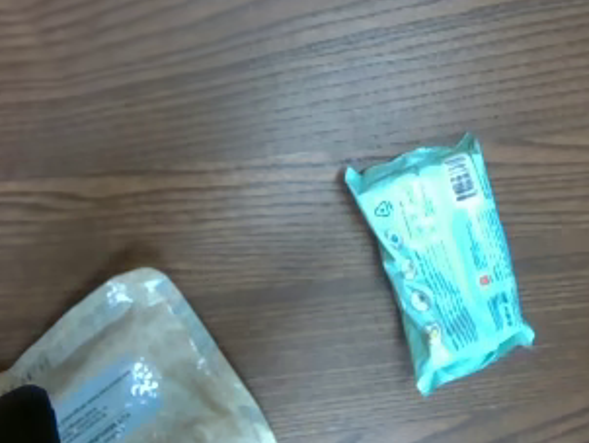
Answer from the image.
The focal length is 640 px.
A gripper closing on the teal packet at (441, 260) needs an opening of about 7.2 cm.
